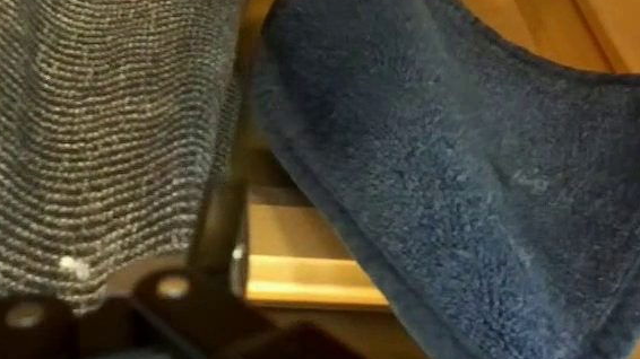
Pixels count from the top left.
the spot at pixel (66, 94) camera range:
28.2 centimetres
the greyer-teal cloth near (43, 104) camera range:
27.5 centimetres
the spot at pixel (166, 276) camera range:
11.6 centimetres
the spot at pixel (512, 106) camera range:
38.3 centimetres
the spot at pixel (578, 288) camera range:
28.7 centimetres
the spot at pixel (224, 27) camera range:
31.2 centimetres
